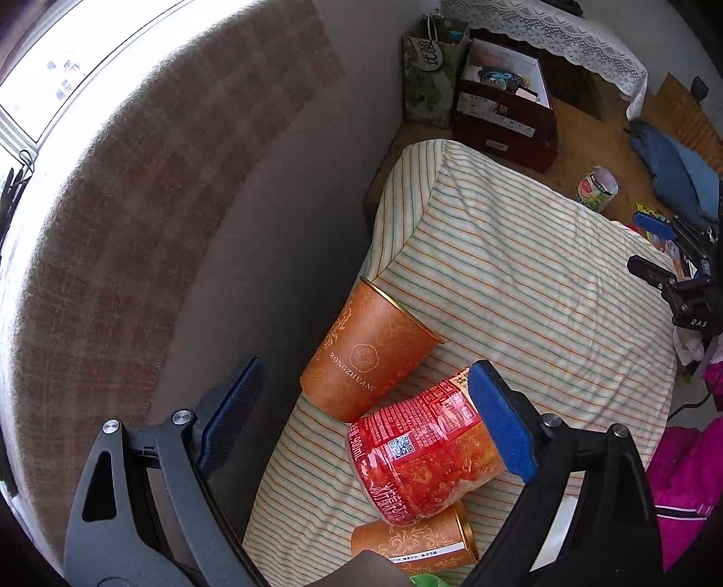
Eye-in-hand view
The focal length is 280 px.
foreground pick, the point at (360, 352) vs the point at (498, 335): The point at (360, 352).
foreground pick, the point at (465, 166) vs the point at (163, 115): The point at (163, 115).
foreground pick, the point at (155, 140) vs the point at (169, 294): The point at (155, 140).
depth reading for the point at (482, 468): 4.5 inches.
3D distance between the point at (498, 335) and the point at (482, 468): 4.5 inches.
